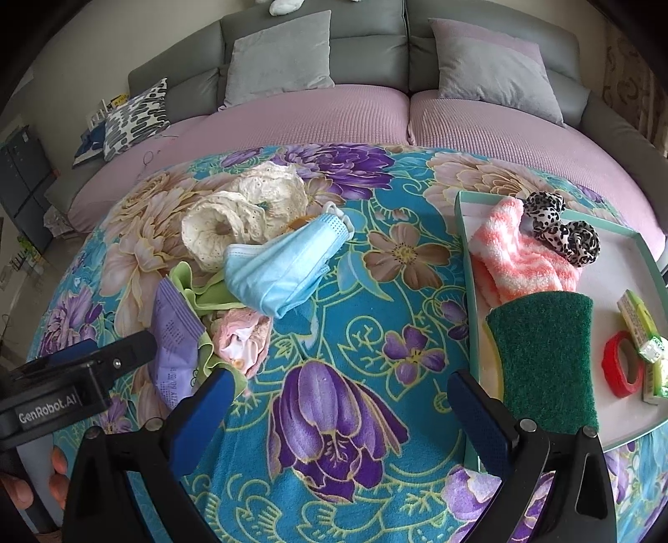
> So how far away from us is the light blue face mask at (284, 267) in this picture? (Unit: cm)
15.4cm
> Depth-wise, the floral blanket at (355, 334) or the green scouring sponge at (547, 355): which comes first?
the green scouring sponge
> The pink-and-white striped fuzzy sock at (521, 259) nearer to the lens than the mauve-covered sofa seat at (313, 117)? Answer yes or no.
yes
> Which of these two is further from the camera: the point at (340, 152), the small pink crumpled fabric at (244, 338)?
the point at (340, 152)
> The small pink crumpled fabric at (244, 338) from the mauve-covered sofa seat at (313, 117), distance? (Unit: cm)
47.8cm
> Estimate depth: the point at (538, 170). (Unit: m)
0.283m
